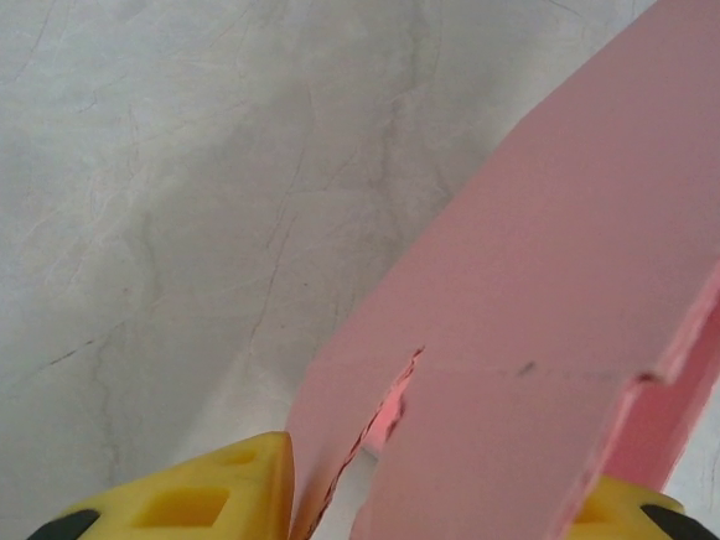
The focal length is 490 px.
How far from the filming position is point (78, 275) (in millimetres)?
207

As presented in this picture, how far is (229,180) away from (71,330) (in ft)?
0.308

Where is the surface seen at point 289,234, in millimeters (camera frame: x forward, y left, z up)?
(224, 32, 16)

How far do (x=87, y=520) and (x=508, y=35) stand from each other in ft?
1.003

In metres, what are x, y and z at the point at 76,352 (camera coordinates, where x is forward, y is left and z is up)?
(0.196, 0.115, -0.033)

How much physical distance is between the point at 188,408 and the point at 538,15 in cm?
29.1

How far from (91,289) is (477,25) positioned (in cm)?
25.0

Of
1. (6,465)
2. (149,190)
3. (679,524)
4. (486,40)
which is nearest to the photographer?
(679,524)

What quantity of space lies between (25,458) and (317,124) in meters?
0.190

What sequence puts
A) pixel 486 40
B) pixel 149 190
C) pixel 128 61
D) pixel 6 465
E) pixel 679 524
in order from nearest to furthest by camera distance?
pixel 679 524 < pixel 6 465 < pixel 149 190 < pixel 128 61 < pixel 486 40

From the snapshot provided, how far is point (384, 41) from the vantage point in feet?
0.892

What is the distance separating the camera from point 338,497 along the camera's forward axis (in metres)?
0.188

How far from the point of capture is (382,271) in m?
0.223

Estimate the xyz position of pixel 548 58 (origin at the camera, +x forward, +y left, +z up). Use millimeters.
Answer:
(281, -109, 123)

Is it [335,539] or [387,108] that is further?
[387,108]

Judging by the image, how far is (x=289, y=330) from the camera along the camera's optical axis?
0.685 feet

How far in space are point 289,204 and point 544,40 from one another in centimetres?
18.6

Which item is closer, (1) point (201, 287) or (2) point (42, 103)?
(1) point (201, 287)

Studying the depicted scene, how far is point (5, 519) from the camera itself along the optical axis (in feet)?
0.568

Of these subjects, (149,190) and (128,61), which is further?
(128,61)

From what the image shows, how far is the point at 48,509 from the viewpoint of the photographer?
17.5cm

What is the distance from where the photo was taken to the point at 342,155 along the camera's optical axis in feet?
0.796

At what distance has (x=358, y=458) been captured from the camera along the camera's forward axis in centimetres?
19.4
